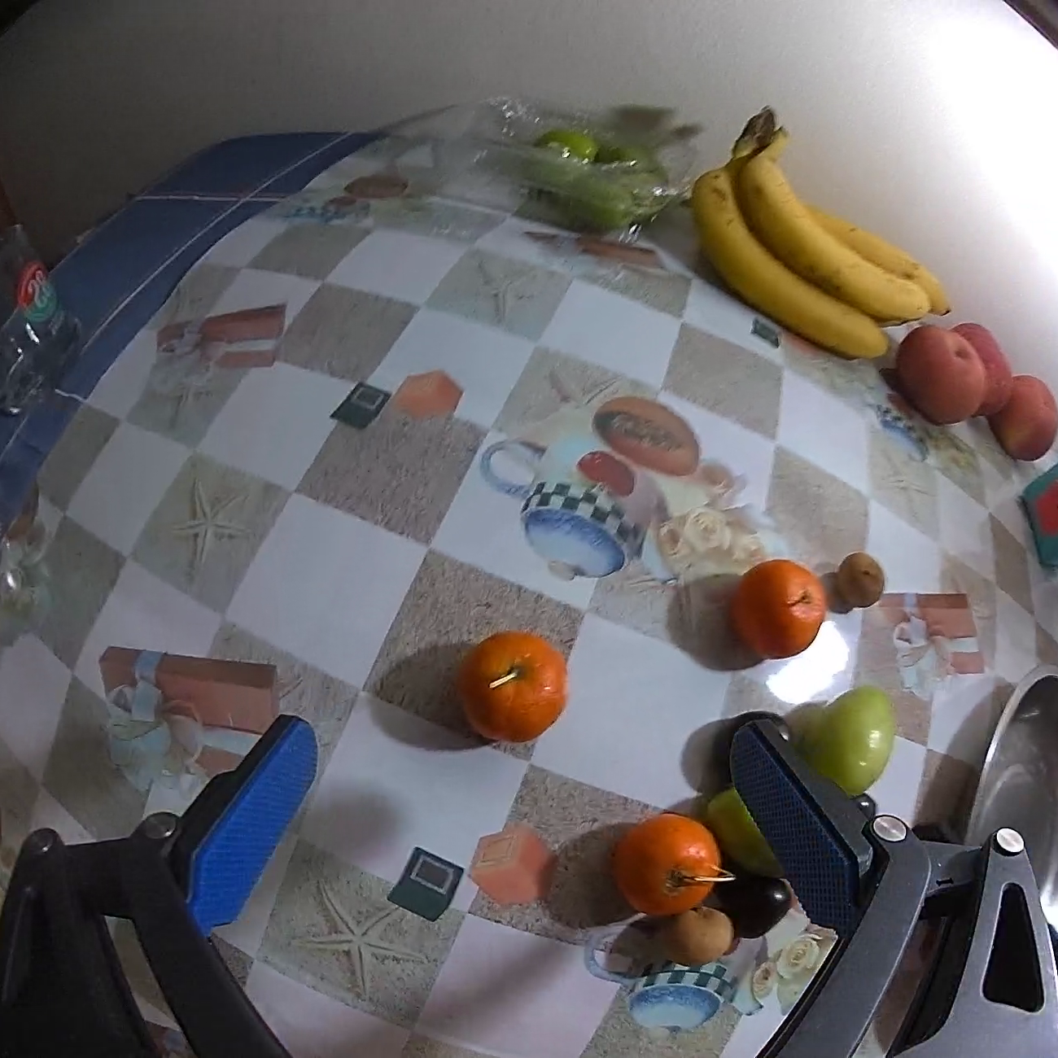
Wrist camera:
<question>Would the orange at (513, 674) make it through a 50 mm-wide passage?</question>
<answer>Yes</answer>
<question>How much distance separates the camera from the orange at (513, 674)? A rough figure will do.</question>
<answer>Approx. 152 mm</answer>
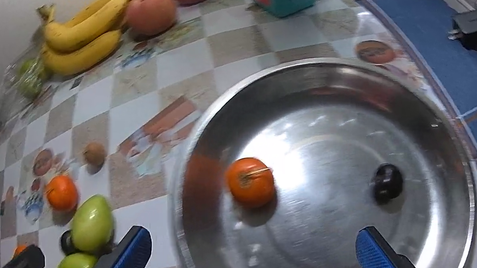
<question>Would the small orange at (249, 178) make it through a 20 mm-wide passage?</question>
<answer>No</answer>
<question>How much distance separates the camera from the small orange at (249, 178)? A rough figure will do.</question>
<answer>Approx. 165 mm</answer>
